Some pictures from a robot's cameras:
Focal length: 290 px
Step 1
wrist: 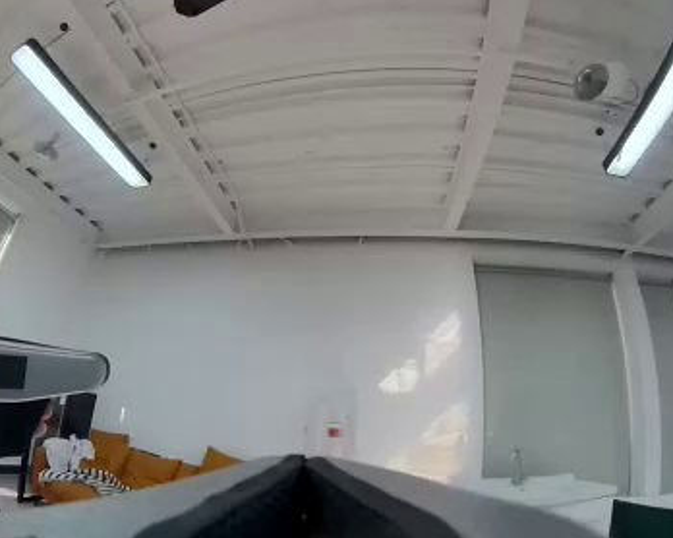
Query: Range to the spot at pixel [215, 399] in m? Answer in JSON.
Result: {"answer_m": 2.08}
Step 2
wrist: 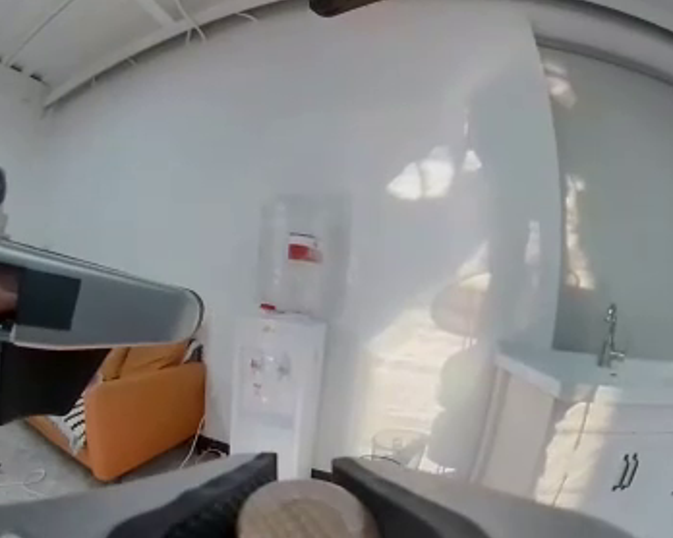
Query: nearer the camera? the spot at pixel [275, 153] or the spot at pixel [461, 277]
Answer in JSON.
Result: {"answer": "spot at pixel [461, 277]"}
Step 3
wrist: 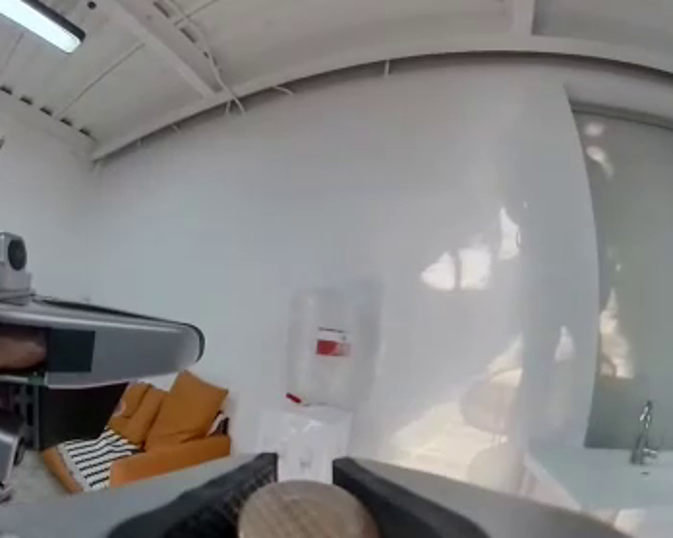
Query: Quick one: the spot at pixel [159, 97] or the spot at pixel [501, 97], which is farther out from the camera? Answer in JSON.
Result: {"answer": "spot at pixel [159, 97]"}
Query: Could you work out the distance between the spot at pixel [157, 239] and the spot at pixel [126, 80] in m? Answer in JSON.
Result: {"answer_m": 1.36}
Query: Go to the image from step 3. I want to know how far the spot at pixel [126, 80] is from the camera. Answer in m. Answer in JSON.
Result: {"answer_m": 1.82}
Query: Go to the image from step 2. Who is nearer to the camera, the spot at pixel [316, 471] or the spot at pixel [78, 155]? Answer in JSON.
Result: {"answer": "spot at pixel [316, 471]"}
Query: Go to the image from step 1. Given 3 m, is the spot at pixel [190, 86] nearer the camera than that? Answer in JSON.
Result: {"answer": true}
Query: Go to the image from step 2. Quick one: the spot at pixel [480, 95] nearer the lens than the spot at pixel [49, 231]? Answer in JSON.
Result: {"answer": true}
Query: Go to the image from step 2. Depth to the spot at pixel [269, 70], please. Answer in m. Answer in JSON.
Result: {"answer_m": 1.54}
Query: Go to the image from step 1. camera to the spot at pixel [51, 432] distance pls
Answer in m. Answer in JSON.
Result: {"answer_m": 1.58}
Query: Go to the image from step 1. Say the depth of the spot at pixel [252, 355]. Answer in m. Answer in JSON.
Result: {"answer_m": 2.25}
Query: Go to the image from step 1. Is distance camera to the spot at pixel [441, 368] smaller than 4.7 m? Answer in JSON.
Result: {"answer": true}
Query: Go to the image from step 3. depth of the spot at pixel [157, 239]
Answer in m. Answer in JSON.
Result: {"answer_m": 1.94}
